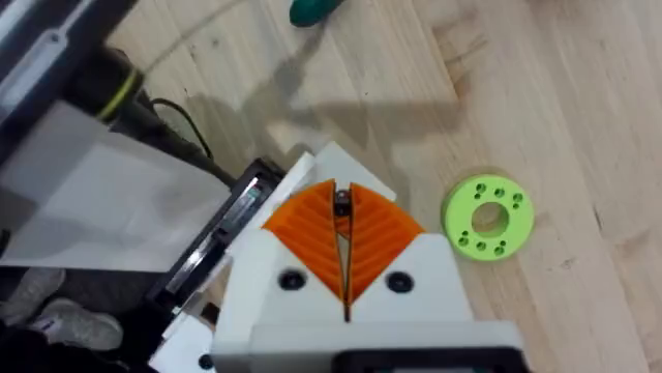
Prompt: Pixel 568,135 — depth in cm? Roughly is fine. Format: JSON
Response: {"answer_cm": 38}

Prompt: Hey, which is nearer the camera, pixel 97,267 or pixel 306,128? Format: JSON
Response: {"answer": "pixel 97,267"}

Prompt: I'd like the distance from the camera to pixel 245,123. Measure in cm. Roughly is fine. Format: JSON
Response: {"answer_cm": 39}

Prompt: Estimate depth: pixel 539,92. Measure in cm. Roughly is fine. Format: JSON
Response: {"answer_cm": 38}

